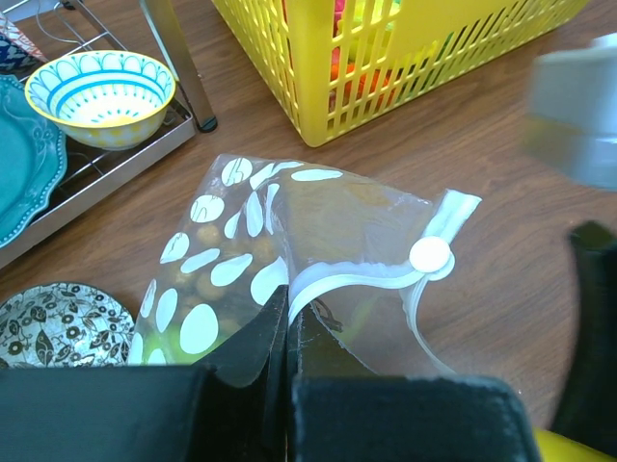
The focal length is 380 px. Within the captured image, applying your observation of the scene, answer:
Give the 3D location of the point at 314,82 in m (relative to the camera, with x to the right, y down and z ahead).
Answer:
(0.000, -0.116, 0.285)

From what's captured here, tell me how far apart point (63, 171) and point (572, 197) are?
0.503m

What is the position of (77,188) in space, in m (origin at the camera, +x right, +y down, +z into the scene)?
(-0.233, -0.045, 0.366)

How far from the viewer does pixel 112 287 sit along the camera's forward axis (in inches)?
14.09

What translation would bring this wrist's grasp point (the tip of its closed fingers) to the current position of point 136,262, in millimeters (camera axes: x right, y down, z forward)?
(-167, 3, 218)

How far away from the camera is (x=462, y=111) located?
42.9 cm

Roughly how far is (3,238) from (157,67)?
202 mm

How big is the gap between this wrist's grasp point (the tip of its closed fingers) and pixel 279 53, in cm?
22.9

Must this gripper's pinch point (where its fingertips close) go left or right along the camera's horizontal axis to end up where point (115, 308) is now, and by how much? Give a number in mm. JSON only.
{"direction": "left", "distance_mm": 166}

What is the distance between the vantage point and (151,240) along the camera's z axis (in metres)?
0.374

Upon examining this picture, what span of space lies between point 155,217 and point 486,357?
34.9 cm

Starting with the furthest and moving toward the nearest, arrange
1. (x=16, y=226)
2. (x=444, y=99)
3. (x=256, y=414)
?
(x=444, y=99) > (x=16, y=226) > (x=256, y=414)

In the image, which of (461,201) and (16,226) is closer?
(461,201)

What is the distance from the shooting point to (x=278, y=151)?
0.408m

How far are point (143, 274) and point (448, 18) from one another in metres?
0.353

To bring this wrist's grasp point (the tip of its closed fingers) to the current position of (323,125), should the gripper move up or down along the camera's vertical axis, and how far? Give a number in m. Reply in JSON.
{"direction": "up", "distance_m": 0.128}

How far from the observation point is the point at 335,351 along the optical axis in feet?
0.289

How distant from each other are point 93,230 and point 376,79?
0.312m

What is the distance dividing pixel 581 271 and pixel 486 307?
0.260 m

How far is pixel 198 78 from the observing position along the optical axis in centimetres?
35.0

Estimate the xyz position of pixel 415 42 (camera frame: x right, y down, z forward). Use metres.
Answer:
(0.083, -0.158, 0.307)

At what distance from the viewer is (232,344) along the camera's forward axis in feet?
0.295

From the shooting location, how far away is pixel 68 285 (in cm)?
30.5

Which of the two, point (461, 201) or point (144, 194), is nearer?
point (461, 201)

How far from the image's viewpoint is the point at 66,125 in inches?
11.69

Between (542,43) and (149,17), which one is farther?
(542,43)

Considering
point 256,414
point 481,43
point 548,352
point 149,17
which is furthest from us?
point 481,43
